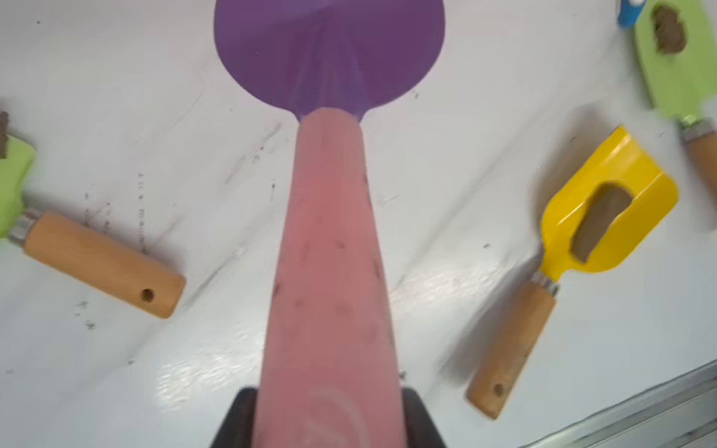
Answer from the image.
- Find the distance between the surface at (x=133, y=324) and the camera. [cm] Tell me briefly.
- Around 28 cm.
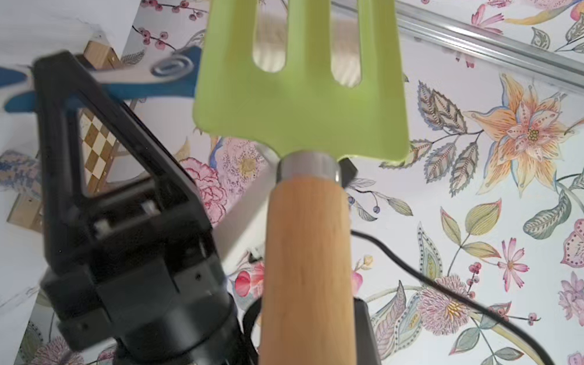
- Find the distance between the green hand fork at (x=300, y=98) and the camera. [cm] Tell me briefly.
- Around 11 cm.
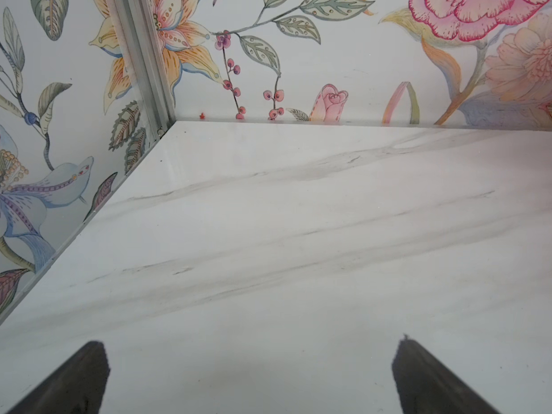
- Find the distance between the surface at (x=426, y=383) and the camera. [cm] Tell me briefly.
- Around 9 cm.
